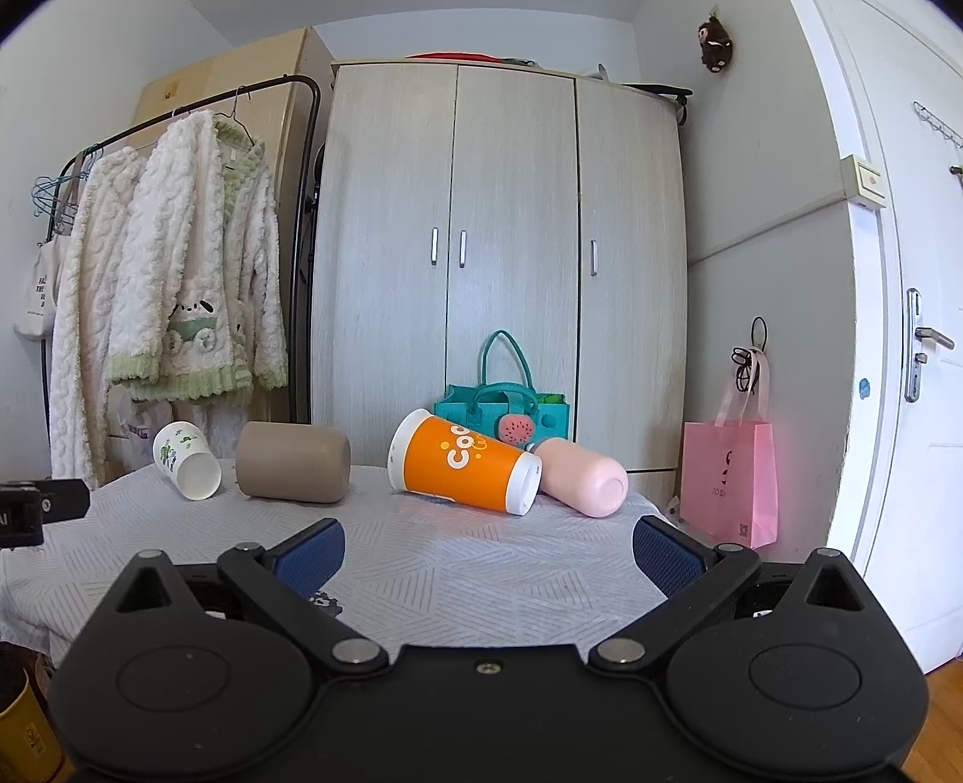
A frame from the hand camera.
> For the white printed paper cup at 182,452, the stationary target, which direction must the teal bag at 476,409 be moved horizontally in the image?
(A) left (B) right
(A) left
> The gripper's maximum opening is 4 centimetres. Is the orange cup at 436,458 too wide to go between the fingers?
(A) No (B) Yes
(B) Yes
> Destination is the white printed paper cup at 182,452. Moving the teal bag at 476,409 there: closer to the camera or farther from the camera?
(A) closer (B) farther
(A) closer
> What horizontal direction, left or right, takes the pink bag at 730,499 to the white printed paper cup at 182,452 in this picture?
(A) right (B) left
(B) left
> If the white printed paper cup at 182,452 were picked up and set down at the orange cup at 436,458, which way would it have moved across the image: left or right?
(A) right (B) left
(A) right
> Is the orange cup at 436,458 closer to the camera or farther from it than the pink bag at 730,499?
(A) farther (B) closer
(B) closer
